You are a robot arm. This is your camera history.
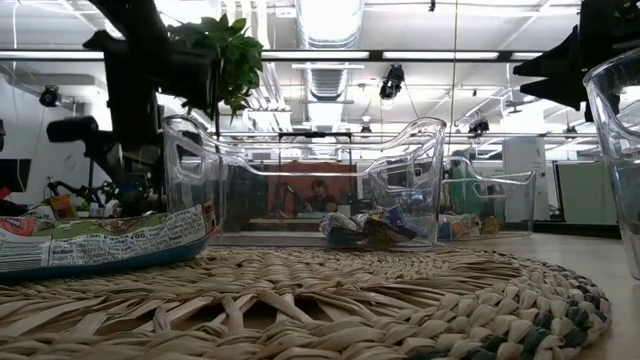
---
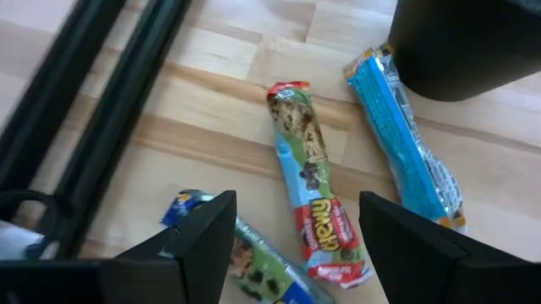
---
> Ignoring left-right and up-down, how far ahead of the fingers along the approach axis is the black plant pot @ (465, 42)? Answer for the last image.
approximately 4.2 cm
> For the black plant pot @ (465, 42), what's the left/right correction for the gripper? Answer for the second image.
8.1 cm to the right
